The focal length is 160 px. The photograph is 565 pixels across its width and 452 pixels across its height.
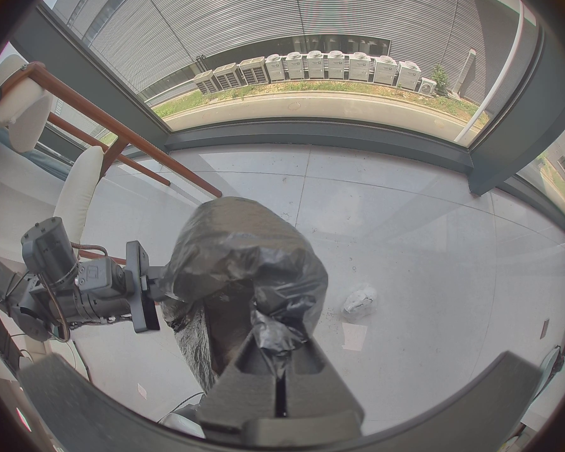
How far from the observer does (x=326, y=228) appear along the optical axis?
49.2 centimetres

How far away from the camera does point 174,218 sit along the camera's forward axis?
2.071 ft

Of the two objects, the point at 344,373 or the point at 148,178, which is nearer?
the point at 344,373

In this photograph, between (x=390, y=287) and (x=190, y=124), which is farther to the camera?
(x=190, y=124)

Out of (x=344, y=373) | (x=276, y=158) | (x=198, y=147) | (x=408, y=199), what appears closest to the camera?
(x=344, y=373)

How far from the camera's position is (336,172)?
529 millimetres

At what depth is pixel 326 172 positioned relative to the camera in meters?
0.54

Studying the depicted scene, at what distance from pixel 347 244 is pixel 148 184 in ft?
3.36

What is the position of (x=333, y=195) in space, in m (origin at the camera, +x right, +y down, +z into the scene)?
(0.164, -0.100, 0.513)

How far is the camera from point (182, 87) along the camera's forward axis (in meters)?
0.47

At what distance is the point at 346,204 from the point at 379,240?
0.491 ft

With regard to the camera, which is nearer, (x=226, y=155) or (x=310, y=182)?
(x=310, y=182)

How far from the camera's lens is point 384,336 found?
375 millimetres

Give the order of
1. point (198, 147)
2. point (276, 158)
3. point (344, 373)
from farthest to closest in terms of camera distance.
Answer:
point (198, 147) > point (276, 158) > point (344, 373)

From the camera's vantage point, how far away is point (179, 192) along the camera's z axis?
0.66 m

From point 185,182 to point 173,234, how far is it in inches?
9.46

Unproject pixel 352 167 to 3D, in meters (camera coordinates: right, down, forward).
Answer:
(0.242, -0.201, 0.522)

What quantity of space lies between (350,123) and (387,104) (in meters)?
0.15

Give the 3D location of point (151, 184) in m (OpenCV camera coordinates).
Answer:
(-0.715, -0.225, 0.734)

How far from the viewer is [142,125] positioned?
1.870ft

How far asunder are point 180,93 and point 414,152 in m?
0.93

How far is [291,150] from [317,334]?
631 mm

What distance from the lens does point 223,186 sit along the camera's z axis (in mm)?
610
